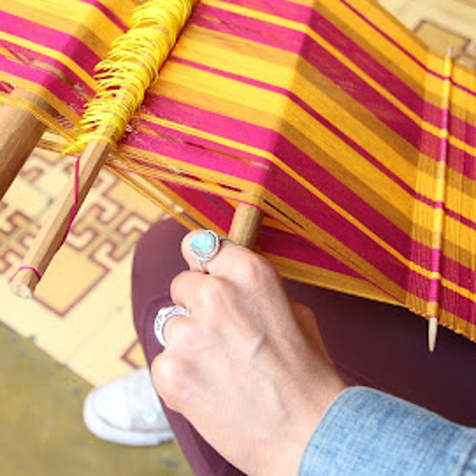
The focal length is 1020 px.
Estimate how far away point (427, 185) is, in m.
0.851
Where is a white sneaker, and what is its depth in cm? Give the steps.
Position in the image: (127, 411)
Endpoints: (86, 397), (171, 427)
Size in the image = √((171 − 86)² + (427 − 397)²) = 90 px
Actual size ≈ 10.2 cm
Distance = focal length × actual size ÷ size in the image = 1020 × 10.2 ÷ 90 = 115.6 cm
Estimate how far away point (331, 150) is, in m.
0.814
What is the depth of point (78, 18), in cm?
78.6
